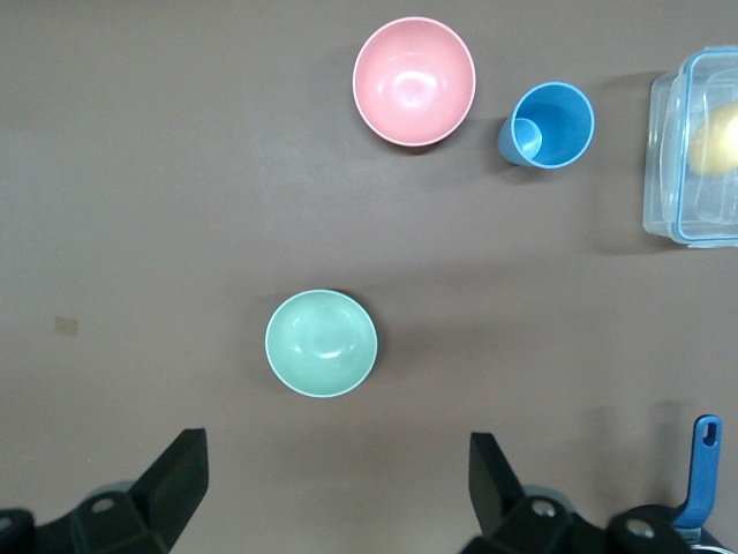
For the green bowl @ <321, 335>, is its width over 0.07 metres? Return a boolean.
True

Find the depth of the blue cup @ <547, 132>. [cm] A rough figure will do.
Approx. 53 centimetres.

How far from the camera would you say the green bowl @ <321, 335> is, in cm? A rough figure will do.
Approx. 58 centimetres.

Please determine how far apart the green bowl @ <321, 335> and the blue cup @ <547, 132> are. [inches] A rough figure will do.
Approx. 15 inches.

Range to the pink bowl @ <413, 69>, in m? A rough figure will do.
Approx. 0.52 metres.

